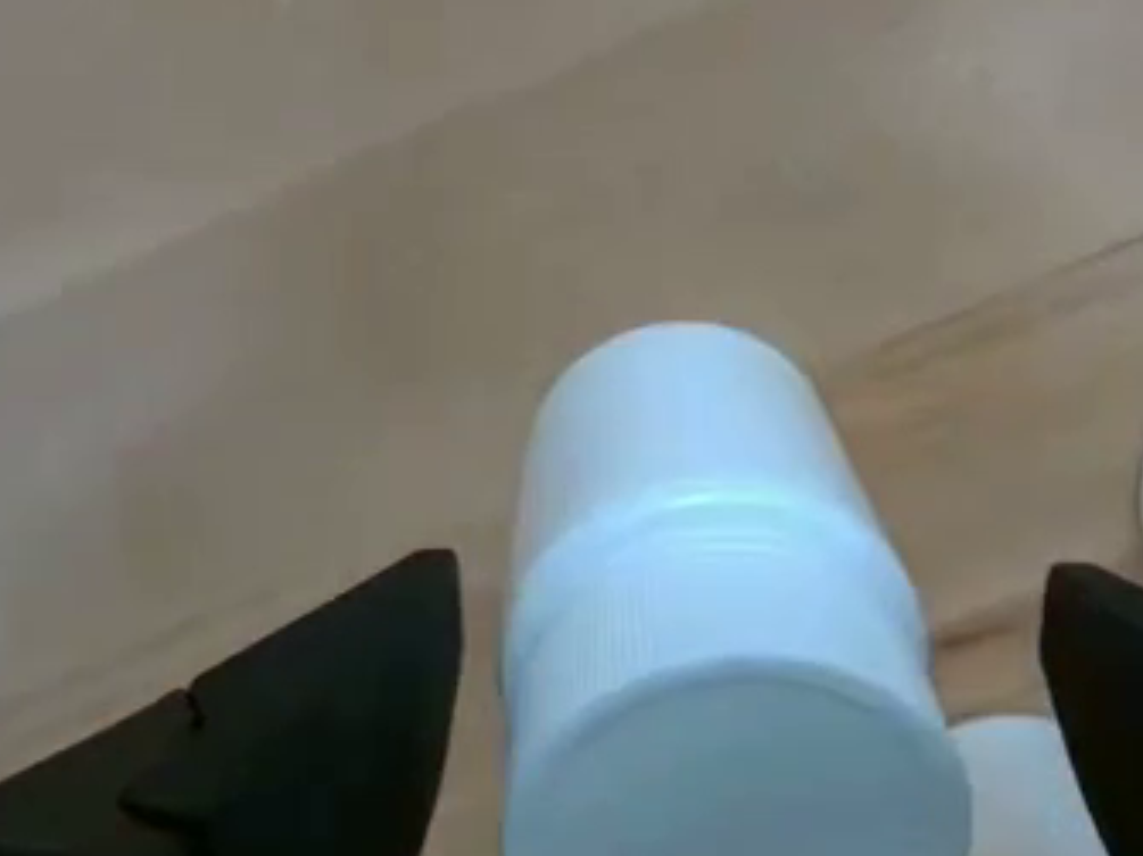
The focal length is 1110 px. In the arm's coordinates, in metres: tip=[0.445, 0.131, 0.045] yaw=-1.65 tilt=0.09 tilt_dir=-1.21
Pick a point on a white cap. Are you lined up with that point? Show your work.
White cap: at (742, 809)
Where the gripper would land: (772, 618)
Gap right in the image ≈ -0.007 m
Gap up in the image ≈ -0.001 m
Image right, in the arm's axes = (cos(yaw), sin(yaw)) = (cos(-1.65), sin(-1.65)) = (-0.079, -0.997)
Image up, in the arm's axes = (-sin(yaw), cos(yaw)) = (0.997, -0.079)
Move = gap right * image right + gap up * image up = -0.007 * (-0.079, -0.997) + (-0.001) * (0.997, -0.079) = (0.000, 0.007) m
Target = tip + move = (0.445, 0.131) + (0.000, 0.007) = (0.445, 0.138) m
Length of the move = sqrt(0.000^2 + 0.007^2) = 0.007 m
Lined up (within 0.02 m)? 0.007 < 0.02, so yes
